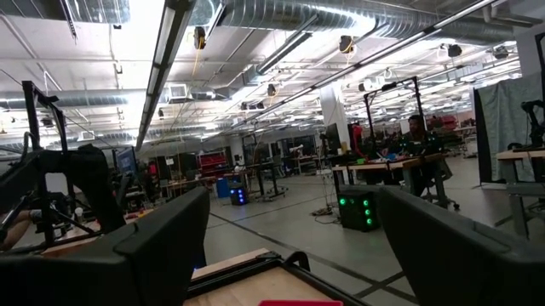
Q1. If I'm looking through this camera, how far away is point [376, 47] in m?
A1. Approximately 4.70 metres.

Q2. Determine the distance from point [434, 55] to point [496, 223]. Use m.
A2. Approximately 3.46 metres.

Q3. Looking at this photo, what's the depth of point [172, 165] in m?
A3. Approximately 5.43 metres.

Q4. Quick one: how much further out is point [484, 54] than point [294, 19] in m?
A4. Approximately 1.95 metres.

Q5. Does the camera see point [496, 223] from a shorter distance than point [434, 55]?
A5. Yes.

